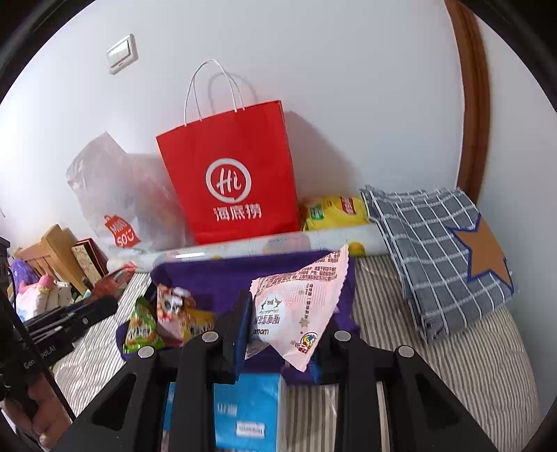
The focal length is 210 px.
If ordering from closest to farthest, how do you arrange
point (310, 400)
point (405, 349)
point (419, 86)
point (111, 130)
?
point (405, 349), point (310, 400), point (419, 86), point (111, 130)

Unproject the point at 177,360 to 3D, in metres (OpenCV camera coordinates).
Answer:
(-0.037, 0.045, 0.066)

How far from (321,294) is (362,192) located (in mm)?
431

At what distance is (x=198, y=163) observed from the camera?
13.32 inches

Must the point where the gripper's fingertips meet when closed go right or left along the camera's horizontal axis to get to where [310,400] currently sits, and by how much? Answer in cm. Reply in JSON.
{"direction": "right", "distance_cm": 4.0}

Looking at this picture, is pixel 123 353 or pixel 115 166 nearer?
pixel 123 353

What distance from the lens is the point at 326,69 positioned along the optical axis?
0.301 m

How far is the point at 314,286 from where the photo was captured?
3.45 inches

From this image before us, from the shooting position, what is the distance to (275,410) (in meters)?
0.151

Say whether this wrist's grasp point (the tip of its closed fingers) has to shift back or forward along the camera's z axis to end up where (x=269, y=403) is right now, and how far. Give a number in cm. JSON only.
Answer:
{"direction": "forward", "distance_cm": 2.7}

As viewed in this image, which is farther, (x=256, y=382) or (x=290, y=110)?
(x=290, y=110)

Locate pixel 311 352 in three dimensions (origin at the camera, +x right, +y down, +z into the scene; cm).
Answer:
(1.4, 4.1, 7.2)

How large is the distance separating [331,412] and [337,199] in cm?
40.2

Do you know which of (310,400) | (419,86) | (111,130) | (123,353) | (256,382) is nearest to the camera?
(256,382)

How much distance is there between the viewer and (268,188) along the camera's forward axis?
0.356 metres

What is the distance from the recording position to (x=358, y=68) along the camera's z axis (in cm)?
29.0

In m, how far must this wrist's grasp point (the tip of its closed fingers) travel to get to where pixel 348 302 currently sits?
0.173

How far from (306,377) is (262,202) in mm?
286

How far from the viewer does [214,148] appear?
1.046ft

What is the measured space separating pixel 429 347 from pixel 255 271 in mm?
307

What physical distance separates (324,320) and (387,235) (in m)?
0.316

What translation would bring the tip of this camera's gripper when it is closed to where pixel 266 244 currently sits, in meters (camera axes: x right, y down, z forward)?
(-0.016, -0.031, 0.244)

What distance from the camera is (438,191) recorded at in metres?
0.365

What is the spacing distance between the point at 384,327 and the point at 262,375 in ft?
0.588

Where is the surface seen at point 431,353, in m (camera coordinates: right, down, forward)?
(0.206, 0.148, 0.197)

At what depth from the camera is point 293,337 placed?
80 millimetres

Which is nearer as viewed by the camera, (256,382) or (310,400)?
(256,382)
